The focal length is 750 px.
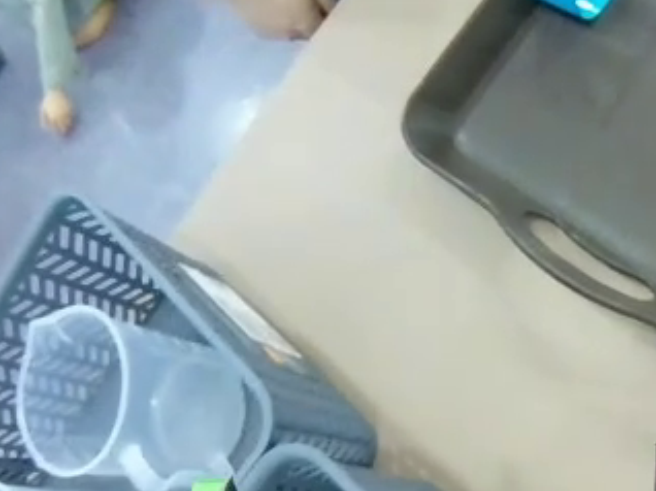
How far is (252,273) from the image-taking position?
507mm

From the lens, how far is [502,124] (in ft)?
1.440

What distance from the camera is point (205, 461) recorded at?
43.2 centimetres

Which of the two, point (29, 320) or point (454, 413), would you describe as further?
point (29, 320)

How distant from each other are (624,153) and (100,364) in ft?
1.117

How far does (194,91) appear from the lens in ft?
6.430

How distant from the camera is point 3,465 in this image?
1.675 feet

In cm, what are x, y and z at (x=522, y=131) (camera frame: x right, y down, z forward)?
(11.5, -6.8, 43.0)

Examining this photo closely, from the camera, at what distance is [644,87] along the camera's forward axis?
397 mm

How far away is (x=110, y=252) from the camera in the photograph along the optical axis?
1.579ft

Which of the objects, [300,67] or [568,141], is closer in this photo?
[568,141]

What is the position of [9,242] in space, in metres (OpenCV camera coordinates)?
(-1.005, -0.015, 2.222)

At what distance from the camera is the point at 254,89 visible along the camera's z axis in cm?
184.6

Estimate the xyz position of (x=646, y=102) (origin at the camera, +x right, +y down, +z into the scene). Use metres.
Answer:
(0.180, -0.083, 0.395)

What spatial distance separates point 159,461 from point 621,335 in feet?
0.848

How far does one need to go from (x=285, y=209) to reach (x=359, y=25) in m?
0.143

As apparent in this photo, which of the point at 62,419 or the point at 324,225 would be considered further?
the point at 324,225

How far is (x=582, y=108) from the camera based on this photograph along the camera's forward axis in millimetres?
415

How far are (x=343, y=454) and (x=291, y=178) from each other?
20.5 centimetres

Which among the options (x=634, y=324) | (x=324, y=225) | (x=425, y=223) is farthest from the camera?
(x=324, y=225)

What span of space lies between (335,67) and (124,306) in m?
0.224

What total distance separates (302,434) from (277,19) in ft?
1.521

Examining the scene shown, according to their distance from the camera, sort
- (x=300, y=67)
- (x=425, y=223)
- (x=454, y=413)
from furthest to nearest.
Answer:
(x=300, y=67) → (x=425, y=223) → (x=454, y=413)
